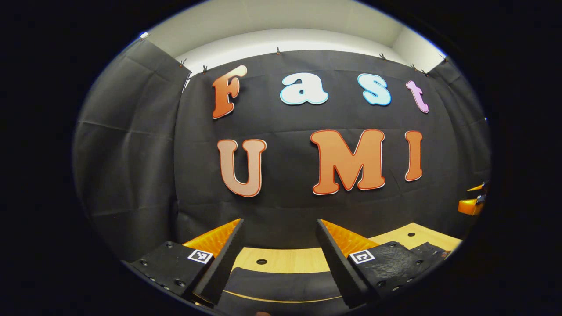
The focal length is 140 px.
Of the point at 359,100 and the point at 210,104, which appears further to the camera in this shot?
the point at 210,104

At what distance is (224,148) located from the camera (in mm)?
680

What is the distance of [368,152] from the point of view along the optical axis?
0.53 meters

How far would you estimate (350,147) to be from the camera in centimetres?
56.8

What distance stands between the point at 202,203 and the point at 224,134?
479 millimetres

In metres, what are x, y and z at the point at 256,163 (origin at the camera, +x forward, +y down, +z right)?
(0.650, 0.013, -0.113)

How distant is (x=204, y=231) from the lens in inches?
27.55

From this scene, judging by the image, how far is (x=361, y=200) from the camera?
22.68 inches

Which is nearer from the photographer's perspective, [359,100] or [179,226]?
[359,100]

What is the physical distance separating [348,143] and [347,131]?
64 mm

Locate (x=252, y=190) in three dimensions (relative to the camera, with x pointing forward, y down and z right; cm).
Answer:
(66.1, 16.4, -13.9)

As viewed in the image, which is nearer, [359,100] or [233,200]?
[359,100]

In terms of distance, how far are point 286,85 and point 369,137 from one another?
0.49 meters

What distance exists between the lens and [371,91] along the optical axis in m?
0.51

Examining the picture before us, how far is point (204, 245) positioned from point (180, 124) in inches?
36.65

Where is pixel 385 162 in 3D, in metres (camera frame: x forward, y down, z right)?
(0.501, 0.010, 0.465)

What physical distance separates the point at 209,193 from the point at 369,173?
828 millimetres

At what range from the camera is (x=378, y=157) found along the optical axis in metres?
0.52

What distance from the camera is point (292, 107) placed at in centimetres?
61.7

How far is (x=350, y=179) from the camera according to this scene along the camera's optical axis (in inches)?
22.66

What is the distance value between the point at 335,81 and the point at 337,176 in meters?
0.54
